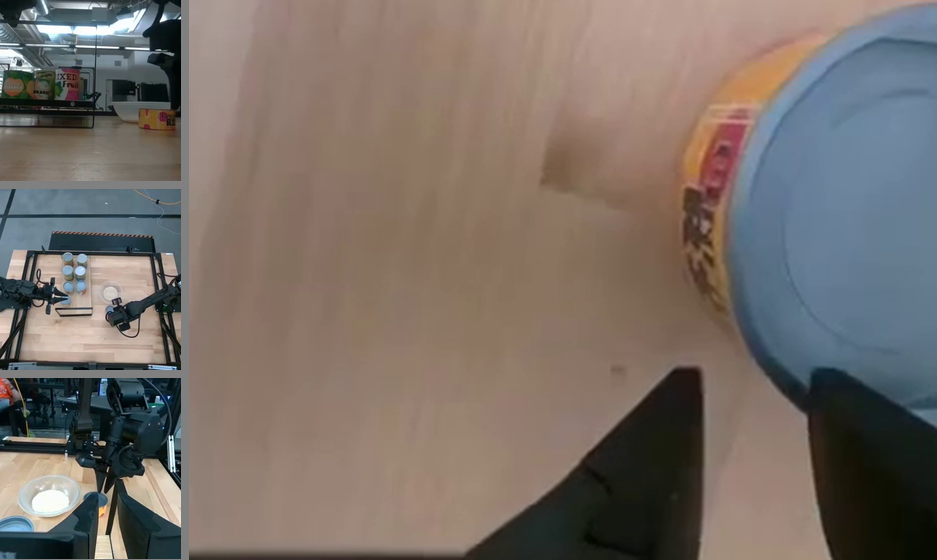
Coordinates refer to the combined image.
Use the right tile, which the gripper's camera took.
Determine the axial distance between the fingertips and the short orange-labelled can near column 922, row 201.
=> Around 1 cm.
So is the short orange-labelled can near column 922, row 201 left of the fingers, or right of them?
=> Right.
